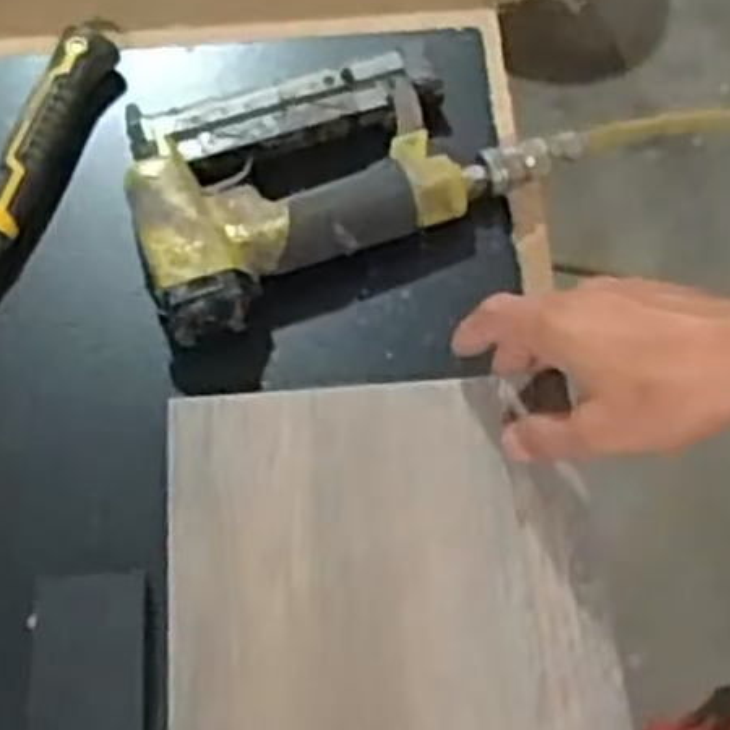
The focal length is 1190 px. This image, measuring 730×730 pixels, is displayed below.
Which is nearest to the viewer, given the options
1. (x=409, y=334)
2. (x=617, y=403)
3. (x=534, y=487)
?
(x=617, y=403)

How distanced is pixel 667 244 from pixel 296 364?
3.844 feet

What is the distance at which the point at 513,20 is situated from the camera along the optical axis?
6.199 ft

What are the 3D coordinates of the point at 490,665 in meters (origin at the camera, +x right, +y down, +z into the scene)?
(0.053, 0.128, 0.517)

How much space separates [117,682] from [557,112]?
4.651ft

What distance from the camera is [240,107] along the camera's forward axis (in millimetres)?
649

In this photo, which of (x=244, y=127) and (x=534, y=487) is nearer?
(x=534, y=487)

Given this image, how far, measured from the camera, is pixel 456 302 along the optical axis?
2.054ft

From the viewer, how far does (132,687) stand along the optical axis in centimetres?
51.6

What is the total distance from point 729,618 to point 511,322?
1088 millimetres

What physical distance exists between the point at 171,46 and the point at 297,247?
0.17m

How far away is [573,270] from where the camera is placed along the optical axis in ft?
5.32

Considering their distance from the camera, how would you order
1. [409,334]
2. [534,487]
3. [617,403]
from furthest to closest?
1. [409,334]
2. [534,487]
3. [617,403]

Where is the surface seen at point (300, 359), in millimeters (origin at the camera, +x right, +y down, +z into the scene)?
(-33, -3, 612)

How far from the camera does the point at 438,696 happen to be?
1.673ft

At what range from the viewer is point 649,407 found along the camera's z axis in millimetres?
471

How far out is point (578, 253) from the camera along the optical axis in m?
1.65

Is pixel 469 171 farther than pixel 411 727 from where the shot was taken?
Yes

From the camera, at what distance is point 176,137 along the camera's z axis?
63.8 cm

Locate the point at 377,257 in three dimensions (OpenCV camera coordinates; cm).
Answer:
(0.6, -5.8, 63.6)

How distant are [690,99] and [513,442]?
1.45 m

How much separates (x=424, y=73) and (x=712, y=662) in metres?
1.03
